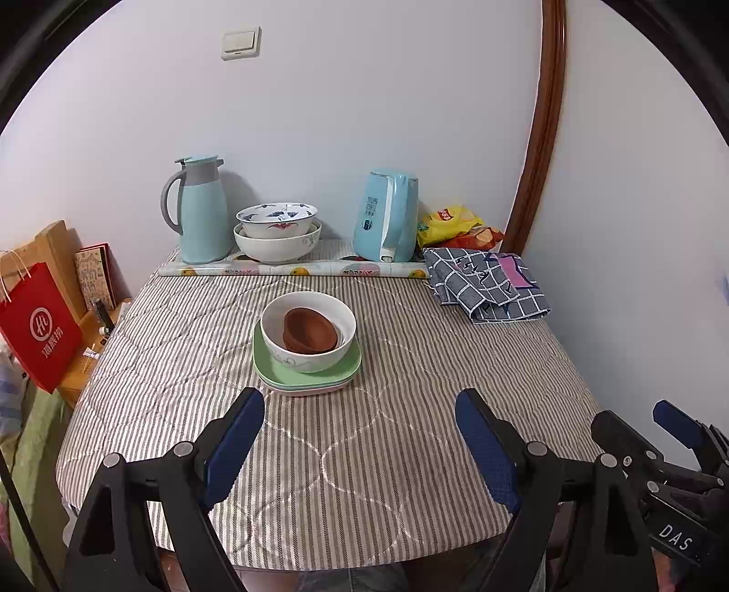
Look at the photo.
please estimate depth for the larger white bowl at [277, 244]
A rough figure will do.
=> 51 cm
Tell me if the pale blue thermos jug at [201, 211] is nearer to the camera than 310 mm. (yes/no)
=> No
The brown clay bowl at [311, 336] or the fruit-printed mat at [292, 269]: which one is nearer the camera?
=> The brown clay bowl
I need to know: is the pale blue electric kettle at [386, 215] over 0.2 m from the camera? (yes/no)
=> Yes
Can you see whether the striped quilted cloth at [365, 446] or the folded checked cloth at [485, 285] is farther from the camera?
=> The folded checked cloth
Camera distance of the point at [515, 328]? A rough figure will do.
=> 51 cm
